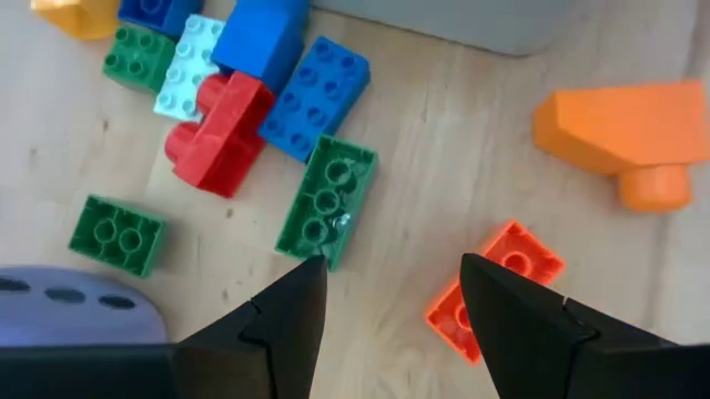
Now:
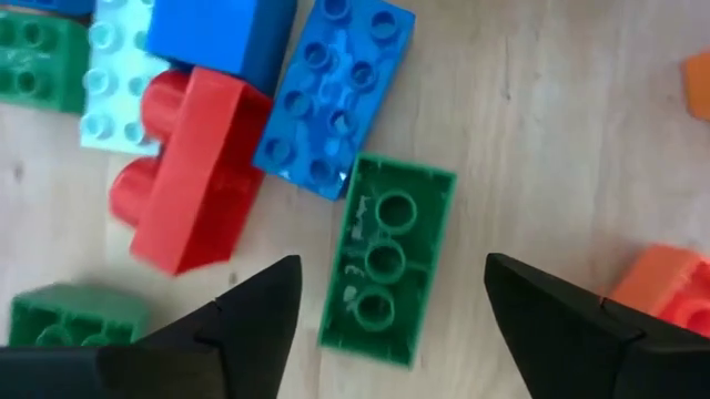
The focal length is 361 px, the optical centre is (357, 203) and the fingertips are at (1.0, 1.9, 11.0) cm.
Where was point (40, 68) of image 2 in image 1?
[144, 61]
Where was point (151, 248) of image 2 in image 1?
[184, 171]
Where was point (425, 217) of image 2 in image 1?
[355, 177]
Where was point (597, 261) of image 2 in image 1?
[470, 229]
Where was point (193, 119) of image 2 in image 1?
[226, 101]
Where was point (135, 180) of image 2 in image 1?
[183, 134]
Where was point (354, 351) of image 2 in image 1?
[296, 256]
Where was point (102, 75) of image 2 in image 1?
[177, 71]
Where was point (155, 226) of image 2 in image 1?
[189, 159]
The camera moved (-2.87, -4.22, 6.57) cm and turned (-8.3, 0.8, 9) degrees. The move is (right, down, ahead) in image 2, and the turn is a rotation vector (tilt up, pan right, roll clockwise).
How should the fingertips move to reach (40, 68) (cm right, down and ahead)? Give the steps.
In image 1: (144, 61)
Lens distortion: small
With the camera's turn undone = (144, 61) rotated by (8.3, -0.8, -9) degrees = (98, 35)
Shift in x = 98 - 40 = 58 px
Pixels from centre = 98 - 357 = -259 px
Depth = (focal length * move right - pixels from centre * move ahead) / shift = (361 * (-2.87) - (-259) * 6.57) / 58 = (-1036.07 - (-1701.63)) / 58 = 665.56 / 58 = 11.5 cm
Right of the camera ≈ -10.3 cm
Down from the camera ≈ -4.3 cm
Offset = (right, down, depth) - fingertips = (-10.3, -4.3, 11.5) - (1.0, 1.9, 11.0) = (-11.3, -6.2, 0.5) cm
Between the fingers? no
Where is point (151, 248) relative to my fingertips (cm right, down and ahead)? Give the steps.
In image 1: (184, 171)
Lens distortion: small
With the camera's turn undone = (184, 171) rotated by (8.3, -0.8, -9) degrees = (167, 146)
Shift in y = 146 - 248 = -102 px
Pixels from centre = 146 - 203 = -57 px
Depth = (focal length * move down - pixels from centre * move ahead) / shift = (361 * (-4.22) - (-57) * 6.57) / (-102) = (-1523.42 - (-374.49)) / (-102) = -1148.93 / (-102) = 11.3 cm
Right of the camera = (x - centre x) * depth / focal length = (151 - 357) * 11.3 / 361 = -6.4 cm
Down from the camera = (y - centre y) * depth / focal length = (248 - 203) * 11.3 / 361 = 1.4 cm
Offset = (right, down, depth) - fingertips = (-6.4, 1.4, 11.3) - (1.0, 1.9, 11.0) = (-7.4, -0.5, 0.3) cm
Between the fingers? no
